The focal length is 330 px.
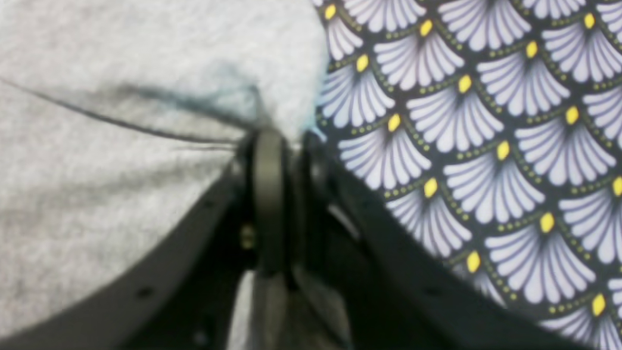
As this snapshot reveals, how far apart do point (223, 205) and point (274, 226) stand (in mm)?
20

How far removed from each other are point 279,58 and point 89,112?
0.080 metres

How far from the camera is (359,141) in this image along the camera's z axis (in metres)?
0.121

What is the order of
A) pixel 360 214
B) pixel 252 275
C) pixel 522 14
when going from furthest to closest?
pixel 522 14 > pixel 252 275 > pixel 360 214

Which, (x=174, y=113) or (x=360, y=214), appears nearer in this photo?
(x=360, y=214)

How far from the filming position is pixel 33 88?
12.9 centimetres

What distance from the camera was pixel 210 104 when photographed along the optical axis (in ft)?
0.411

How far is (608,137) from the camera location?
120 millimetres

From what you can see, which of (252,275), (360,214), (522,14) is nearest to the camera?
(360,214)

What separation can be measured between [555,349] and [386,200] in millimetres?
73

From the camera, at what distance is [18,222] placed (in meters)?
0.119

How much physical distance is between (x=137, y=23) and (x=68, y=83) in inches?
1.50

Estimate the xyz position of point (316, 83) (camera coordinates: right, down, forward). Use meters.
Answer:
(0.002, -0.035, 0.125)

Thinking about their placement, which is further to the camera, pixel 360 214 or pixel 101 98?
pixel 101 98

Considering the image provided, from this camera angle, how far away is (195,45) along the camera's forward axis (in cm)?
13.3

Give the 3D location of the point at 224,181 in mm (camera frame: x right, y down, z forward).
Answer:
(-25, 2, 92)

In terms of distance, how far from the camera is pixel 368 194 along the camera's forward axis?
0.289 feet

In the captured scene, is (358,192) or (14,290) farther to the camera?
(14,290)

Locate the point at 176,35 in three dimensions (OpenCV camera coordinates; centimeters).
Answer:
(-5.6, -5.8, 13.4)

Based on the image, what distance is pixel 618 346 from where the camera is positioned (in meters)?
0.105

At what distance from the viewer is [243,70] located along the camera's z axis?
0.127 meters

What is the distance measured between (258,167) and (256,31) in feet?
0.225

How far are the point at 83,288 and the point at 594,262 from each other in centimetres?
17.8
